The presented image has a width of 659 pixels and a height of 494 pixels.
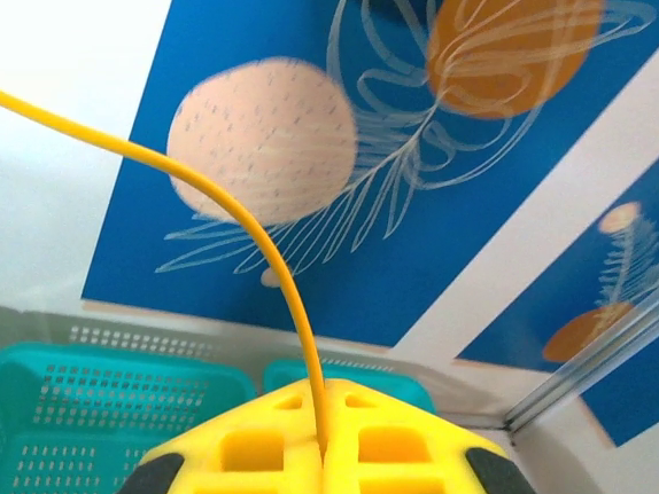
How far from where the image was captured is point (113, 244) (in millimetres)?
430

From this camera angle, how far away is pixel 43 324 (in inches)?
18.67

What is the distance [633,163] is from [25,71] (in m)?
0.609

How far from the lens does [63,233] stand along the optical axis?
1.338 feet

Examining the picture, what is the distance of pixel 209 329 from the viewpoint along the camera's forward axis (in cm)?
54.3

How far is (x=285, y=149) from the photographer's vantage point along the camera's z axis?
0.406m

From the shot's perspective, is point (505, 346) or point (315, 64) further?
point (505, 346)

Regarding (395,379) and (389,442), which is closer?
(389,442)

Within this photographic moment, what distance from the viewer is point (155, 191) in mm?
403

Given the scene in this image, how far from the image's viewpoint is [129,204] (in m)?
0.404

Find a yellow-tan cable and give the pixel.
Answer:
(252, 222)

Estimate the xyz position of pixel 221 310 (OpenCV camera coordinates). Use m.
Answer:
(-0.127, 0.073, 0.525)

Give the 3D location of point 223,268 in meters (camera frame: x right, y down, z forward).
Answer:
(-0.115, 0.023, 0.484)

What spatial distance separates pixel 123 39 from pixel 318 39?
0.144 meters

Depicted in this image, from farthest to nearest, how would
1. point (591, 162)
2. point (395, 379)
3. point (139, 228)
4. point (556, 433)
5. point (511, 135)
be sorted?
1. point (556, 433)
2. point (395, 379)
3. point (591, 162)
4. point (511, 135)
5. point (139, 228)

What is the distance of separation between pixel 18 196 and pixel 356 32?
0.314m

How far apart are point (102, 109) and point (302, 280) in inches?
10.78

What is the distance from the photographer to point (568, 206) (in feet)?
1.798
